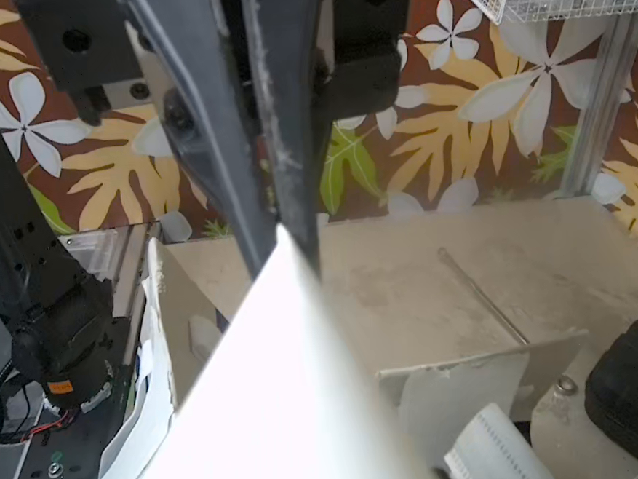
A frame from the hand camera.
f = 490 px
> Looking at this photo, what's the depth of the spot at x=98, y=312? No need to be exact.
It's 485 mm away.
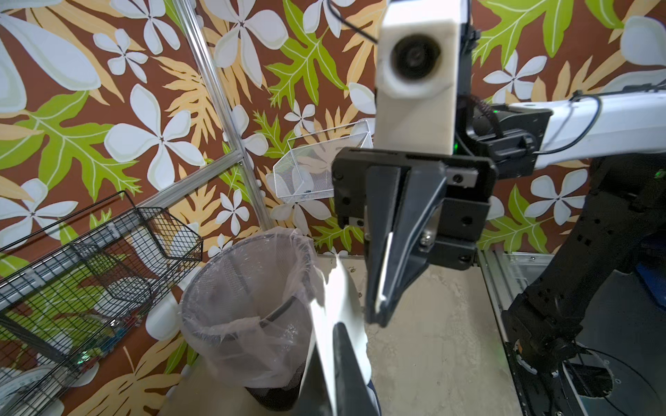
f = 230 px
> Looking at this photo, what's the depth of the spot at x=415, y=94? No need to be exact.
It's 117 mm away.
